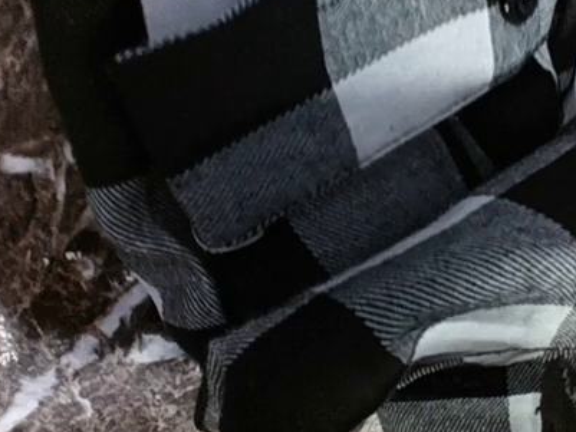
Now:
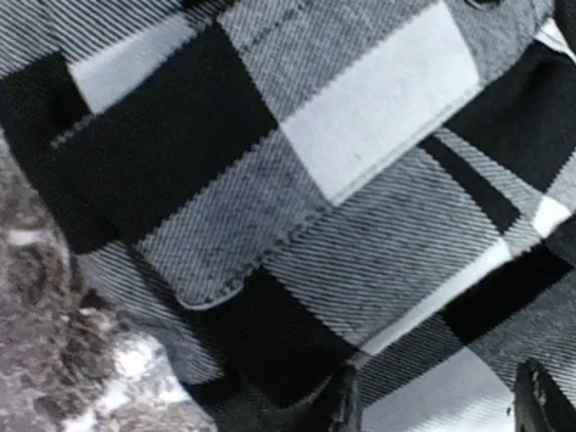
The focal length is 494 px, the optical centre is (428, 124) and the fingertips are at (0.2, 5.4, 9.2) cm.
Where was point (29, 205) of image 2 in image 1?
[34, 128]
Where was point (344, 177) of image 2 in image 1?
[375, 143]
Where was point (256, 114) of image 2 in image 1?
[314, 70]
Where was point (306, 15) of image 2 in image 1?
out of view
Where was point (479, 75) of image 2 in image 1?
[493, 78]
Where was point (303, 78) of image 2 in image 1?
[360, 47]
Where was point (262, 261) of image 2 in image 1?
[286, 211]
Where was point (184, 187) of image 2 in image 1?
[233, 128]
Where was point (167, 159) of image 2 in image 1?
[226, 97]
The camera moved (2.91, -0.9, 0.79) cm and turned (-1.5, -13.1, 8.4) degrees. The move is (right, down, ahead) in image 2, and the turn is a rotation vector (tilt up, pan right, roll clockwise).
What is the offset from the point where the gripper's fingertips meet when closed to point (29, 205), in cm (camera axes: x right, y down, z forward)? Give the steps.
Same point in image 1: (34, 128)
Lens distortion: too large to triangulate
Estimated depth ≈ 8.0 cm
Right of the camera ≈ -8.4 cm
Down from the camera ≈ 1.7 cm
From the fingertips = (right, down, depth) − fingertips = (-8.4, 1.7, 8.0) − (0.2, 5.4, 9.2) = (-8.6, -3.7, -1.2) cm
Between the fingers? no
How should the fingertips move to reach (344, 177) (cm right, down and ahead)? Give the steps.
Same point in image 1: (375, 143)
Lens distortion: small
Corrected for the turn = (375, 143) rotated by (1.5, 13.1, -8.4) degrees = (490, 129)
Parallax in x = 490 − 344 = 146 px
Pixels from centre = 490 − 428 = 62 px
Depth = (focal length × move right − pixels from centre × move ahead) / parallax = (494 × 2.91 − 62 × 0.79) / 146 = (1437.54 − 48.98) / 146 = 1388.56 / 146 = 9.5 cm
Right of the camera = (x − centre x) × depth / focal length = (344 − 428) × 9.5 / 494 = -1.6 cm
Down from the camera = (y − centre y) × depth / focal length = (177 − 124) × 9.5 / 494 = 1.0 cm
From the fingertips = (right, down, depth) − fingertips = (-1.6, 1.0, 9.5) − (0.2, 5.4, 9.2) = (-1.8, -4.4, 0.3) cm
Between the fingers? no
